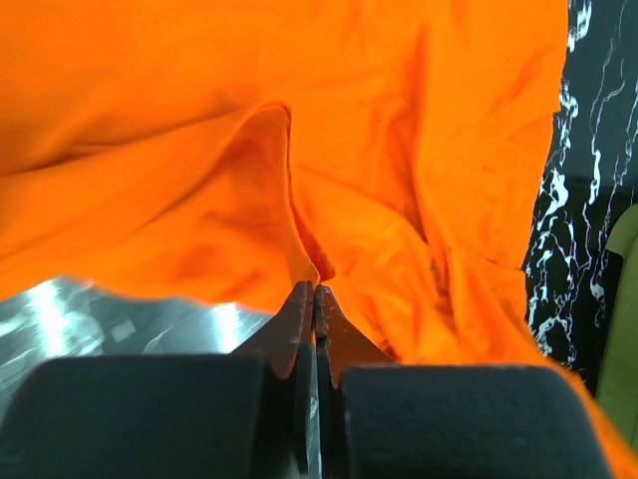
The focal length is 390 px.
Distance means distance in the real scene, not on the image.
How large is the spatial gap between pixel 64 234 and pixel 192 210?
0.070m

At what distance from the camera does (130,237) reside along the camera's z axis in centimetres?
22.5

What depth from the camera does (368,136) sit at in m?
0.272

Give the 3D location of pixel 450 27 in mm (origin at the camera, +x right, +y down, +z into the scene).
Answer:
(92, -152, 272)

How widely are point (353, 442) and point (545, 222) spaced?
1.327ft

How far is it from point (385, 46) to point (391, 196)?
3.98 inches

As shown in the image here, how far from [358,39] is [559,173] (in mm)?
243

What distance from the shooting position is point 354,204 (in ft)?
0.896

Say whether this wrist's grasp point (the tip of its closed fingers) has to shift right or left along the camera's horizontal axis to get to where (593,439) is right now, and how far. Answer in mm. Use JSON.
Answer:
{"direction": "right", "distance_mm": 24}

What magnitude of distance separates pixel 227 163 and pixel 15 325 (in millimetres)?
153

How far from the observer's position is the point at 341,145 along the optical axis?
10.52 inches

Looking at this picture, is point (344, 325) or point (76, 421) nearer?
point (76, 421)

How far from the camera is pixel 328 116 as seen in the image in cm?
26.0

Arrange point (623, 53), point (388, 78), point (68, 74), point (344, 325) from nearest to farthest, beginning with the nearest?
point (344, 325) < point (68, 74) < point (388, 78) < point (623, 53)

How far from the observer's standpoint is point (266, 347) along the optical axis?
0.084m

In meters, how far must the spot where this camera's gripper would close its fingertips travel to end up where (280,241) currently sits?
0.111

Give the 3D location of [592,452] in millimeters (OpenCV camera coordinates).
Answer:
(21, 16, 30)

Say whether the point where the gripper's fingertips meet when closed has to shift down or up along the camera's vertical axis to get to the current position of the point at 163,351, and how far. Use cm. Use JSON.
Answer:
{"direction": "down", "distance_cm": 5.2}

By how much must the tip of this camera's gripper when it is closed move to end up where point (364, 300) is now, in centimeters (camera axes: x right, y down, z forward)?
(3.4, 2.3, 14.0)

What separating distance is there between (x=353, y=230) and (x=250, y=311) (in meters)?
0.092

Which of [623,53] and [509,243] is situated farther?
[623,53]

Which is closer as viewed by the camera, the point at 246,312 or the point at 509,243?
the point at 246,312

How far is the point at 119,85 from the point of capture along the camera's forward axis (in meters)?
0.213

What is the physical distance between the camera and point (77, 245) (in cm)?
21.6

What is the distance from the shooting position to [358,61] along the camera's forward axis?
254mm

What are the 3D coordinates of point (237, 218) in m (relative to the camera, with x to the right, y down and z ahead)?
(-0.053, -0.016, 0.249)

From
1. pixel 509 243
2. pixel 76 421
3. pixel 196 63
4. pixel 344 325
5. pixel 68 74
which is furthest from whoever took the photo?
pixel 509 243
